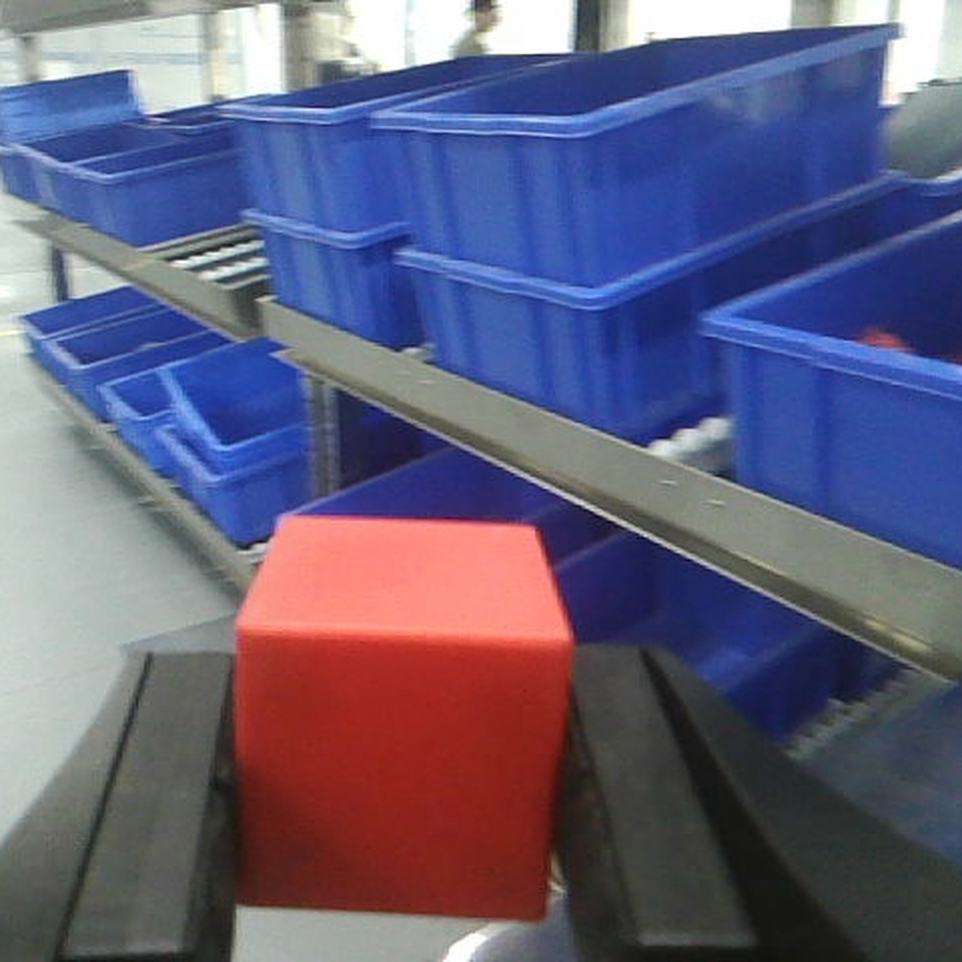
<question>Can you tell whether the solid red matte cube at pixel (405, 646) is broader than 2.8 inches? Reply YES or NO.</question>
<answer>NO</answer>
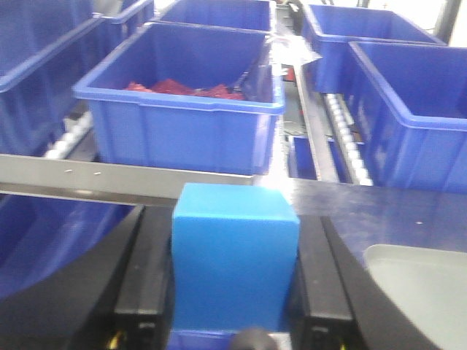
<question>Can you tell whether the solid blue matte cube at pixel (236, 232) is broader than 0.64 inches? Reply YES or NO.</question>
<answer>YES</answer>
